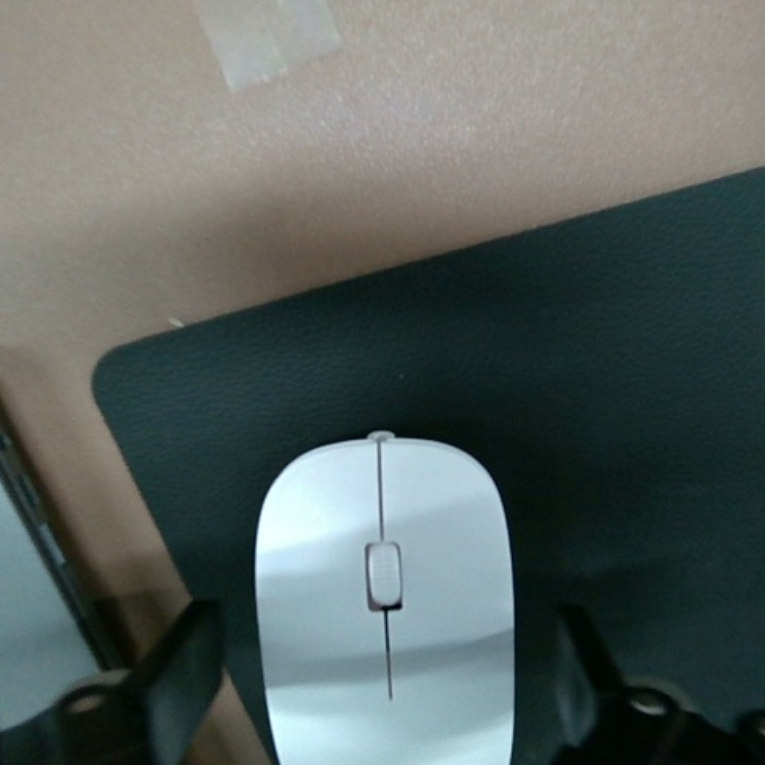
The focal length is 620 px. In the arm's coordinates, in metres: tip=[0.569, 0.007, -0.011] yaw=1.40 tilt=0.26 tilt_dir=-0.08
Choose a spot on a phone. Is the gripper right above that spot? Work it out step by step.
Phone: pixel (10, 630)
Going straight down, the gripper lands at: (388, 622)
Offset right in the image ≈ -0.090 m
Offset up in the image ≈ 0.013 m
Image right, in the arm's axes = (cos(yaw), sin(yaw)) = (cos(1.40), sin(1.40)) = (0.170, 0.985)
Image up, in the arm's axes = (-sin(yaw), cos(yaw)) = (-0.985, 0.170)
Move = offset right · image right + offset up · image up = -0.090 · (0.170, 0.985) + 0.013 · (-0.985, 0.170) = (-0.028, -0.086) m
New position = tip + move = (0.569, 0.007) + (-0.028, -0.086) = (0.541, -0.079) m
Length of the move = √((-0.028)² + (-0.086)²) = 0.090 m
Lined up (within 0.02 m)? 0.090 ≥ 0.02, so no
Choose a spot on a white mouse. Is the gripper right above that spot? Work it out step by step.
White mouse: pixel (384, 588)
Going straight down, the gripper lands at: (388, 622)
Offset right in the image ≈ 0.001 m
Offset up in the image ≈ 0.025 m
Image right, in the arm's axes = (cos(yaw), sin(yaw)) = (cos(1.40), sin(1.40)) = (0.170, 0.985)
Image up, in the arm's axes = (-sin(yaw), cos(yaw)) = (-0.985, 0.170)
Move = offset right · image right + offset up · image up = 0.001 · (0.170, 0.985) + 0.025 · (-0.985, 0.170) = (-0.024, 0.005) m
New position = tip + move = (0.569, 0.007) + (-0.024, 0.005) = (0.545, 0.012) m
Length of the move = √((-0.024)² + 0.005²) = 0.025 m
Lined up (within 0.02 m)? 0.025 ≥ 0.02, so no
